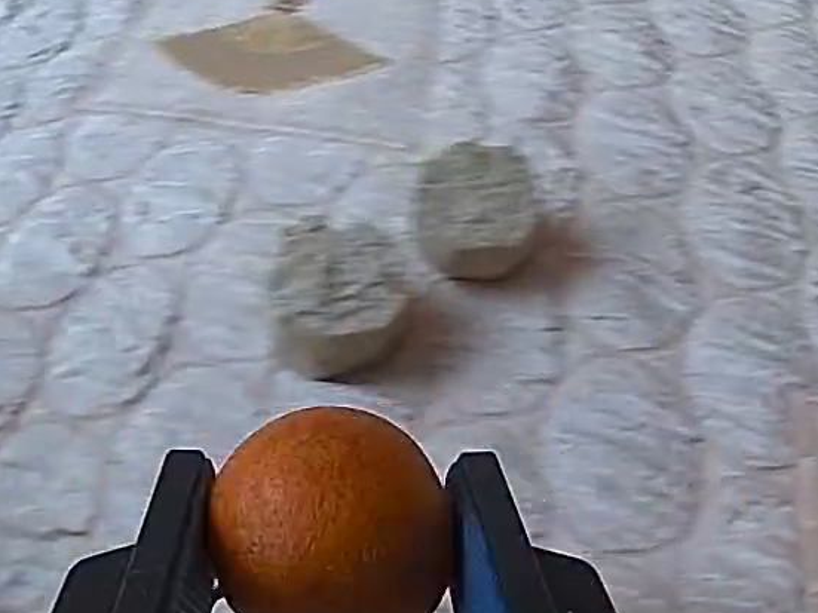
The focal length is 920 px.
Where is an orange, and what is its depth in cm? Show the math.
Location: (325, 511)
Opposite edges: (208, 533), (452, 533)
Apparent size = 452 − 208 = 244 px
Actual size ≈ 2.9 cm
Depth = focal length × actual size ÷ apparent size = 920 × 2.9 ÷ 244 = 10.9 cm
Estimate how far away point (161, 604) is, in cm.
8.7
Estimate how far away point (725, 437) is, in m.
0.17
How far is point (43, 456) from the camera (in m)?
0.18
